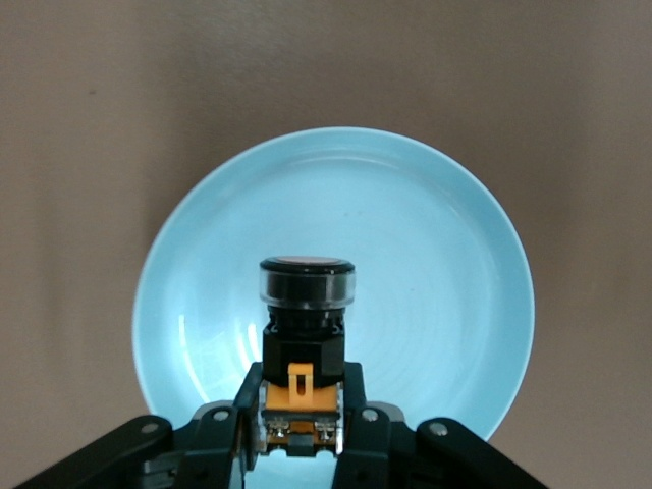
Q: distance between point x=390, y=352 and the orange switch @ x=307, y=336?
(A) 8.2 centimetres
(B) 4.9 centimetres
A

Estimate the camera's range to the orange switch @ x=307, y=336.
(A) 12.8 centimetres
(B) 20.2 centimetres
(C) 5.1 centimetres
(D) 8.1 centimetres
A

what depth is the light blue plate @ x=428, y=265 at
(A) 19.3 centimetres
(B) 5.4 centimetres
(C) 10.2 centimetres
A

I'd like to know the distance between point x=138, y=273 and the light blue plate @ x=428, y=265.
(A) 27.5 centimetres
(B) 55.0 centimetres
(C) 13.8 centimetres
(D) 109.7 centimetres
C

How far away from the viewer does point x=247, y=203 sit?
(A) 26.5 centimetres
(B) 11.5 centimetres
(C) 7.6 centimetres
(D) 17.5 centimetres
D

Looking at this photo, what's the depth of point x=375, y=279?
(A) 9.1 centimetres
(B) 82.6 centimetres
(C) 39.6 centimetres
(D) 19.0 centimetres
D

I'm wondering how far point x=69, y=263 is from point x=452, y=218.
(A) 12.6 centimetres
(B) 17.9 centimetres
B

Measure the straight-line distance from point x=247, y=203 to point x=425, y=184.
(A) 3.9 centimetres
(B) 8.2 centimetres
B

